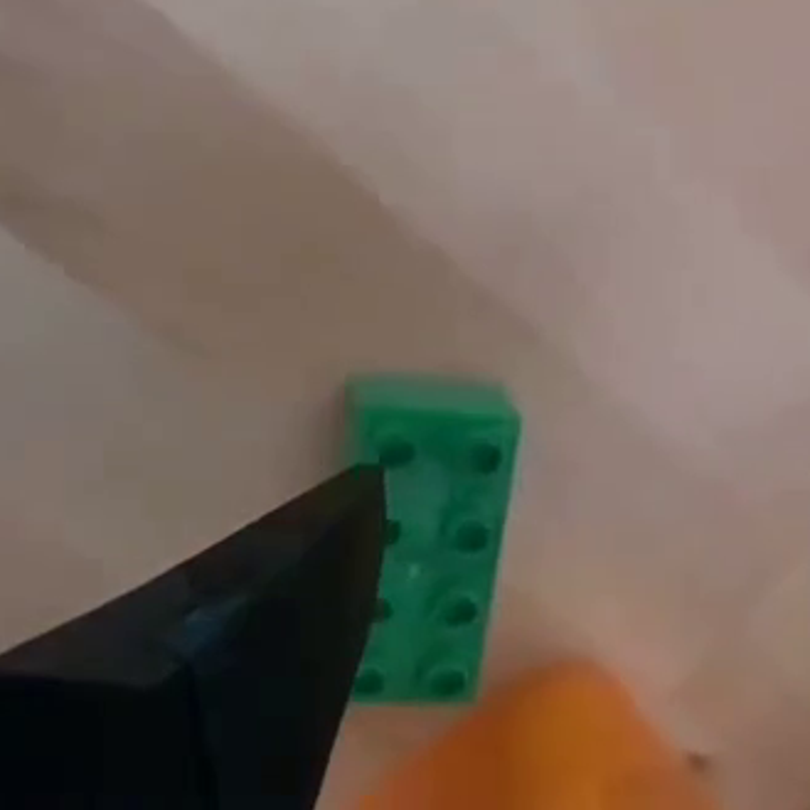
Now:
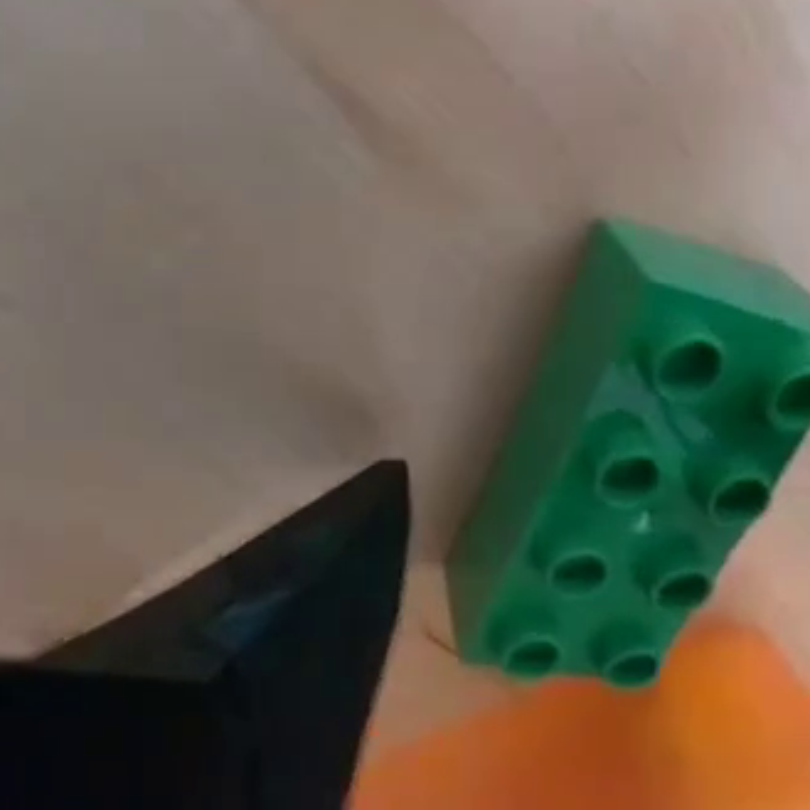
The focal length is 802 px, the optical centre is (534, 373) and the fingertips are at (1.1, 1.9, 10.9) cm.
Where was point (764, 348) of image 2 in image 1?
[447, 434]
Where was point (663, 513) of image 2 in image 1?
[423, 559]
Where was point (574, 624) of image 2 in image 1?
[393, 653]
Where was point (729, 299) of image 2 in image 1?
[417, 406]
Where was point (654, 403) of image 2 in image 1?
[385, 477]
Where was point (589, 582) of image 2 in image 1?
[385, 618]
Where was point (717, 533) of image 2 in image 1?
[474, 568]
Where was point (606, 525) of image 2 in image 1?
[389, 575]
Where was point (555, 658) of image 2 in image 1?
[382, 681]
